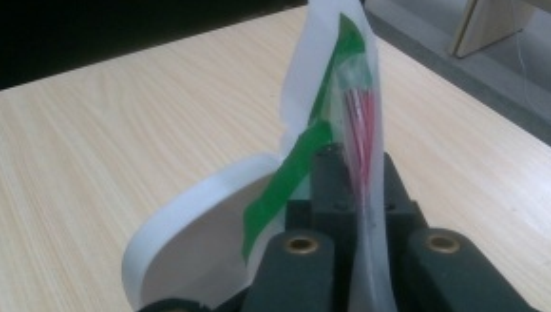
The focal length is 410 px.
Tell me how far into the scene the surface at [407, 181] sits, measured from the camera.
0.381m.

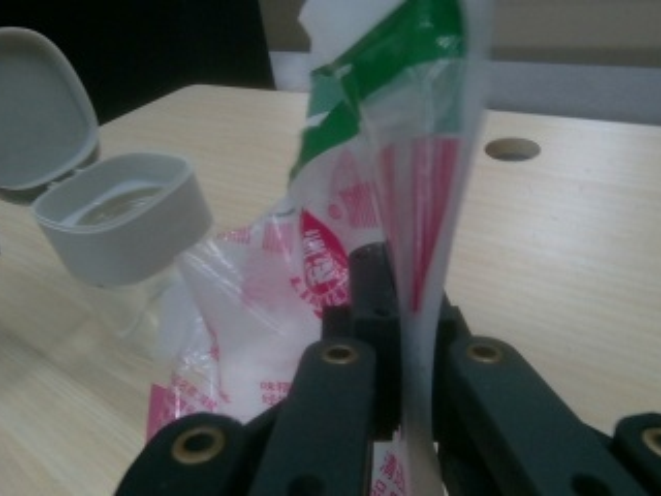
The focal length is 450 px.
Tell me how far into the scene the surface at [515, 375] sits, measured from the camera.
0.064m.

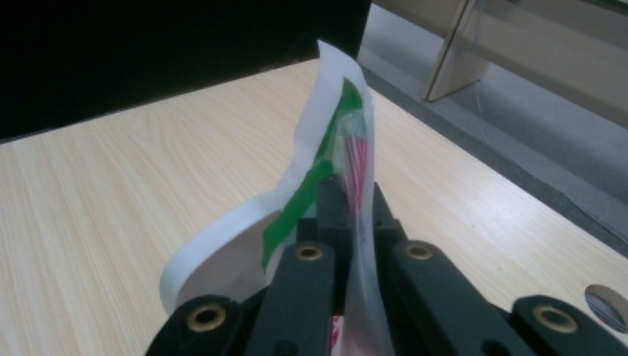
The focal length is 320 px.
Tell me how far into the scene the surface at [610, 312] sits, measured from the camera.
0.319m.

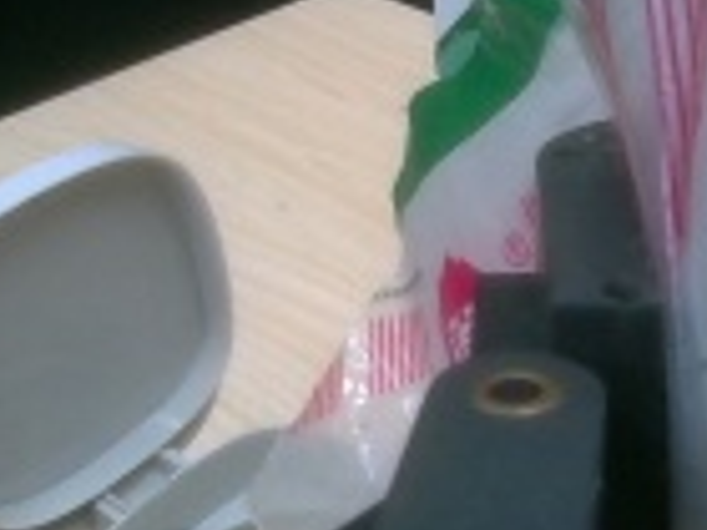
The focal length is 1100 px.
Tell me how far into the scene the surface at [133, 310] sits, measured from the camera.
0.262m.

